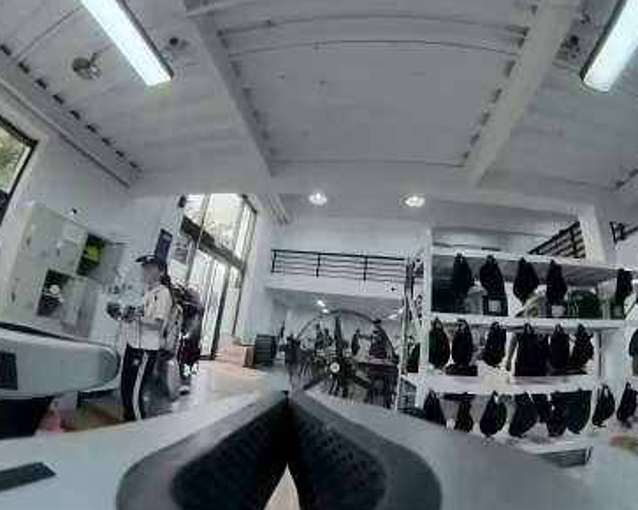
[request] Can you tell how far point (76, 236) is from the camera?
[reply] 185 cm
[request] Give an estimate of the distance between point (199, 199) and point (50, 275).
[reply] 344 cm
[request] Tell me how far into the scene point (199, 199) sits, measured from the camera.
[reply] 489 cm
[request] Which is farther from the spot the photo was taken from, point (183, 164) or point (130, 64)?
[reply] Point (183, 164)
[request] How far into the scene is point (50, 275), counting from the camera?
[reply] 170 cm
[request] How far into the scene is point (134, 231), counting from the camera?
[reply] 304 cm
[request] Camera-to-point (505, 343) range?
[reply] 140 cm
